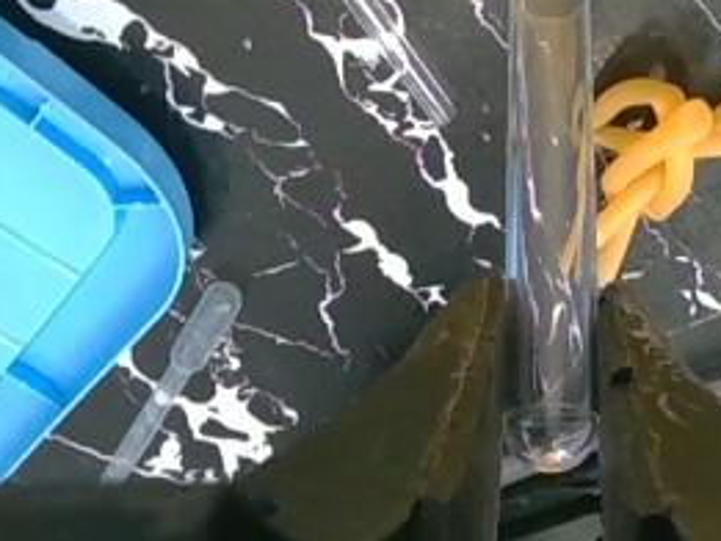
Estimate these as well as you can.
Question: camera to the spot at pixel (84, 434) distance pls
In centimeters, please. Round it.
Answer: 42 cm

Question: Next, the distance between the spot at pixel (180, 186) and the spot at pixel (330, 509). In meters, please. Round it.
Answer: 0.26 m

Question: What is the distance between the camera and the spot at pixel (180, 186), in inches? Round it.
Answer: 13 in

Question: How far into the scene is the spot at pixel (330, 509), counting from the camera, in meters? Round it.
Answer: 0.07 m

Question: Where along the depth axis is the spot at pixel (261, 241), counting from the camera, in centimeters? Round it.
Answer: 35 cm

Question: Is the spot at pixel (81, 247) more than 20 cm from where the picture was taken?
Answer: yes

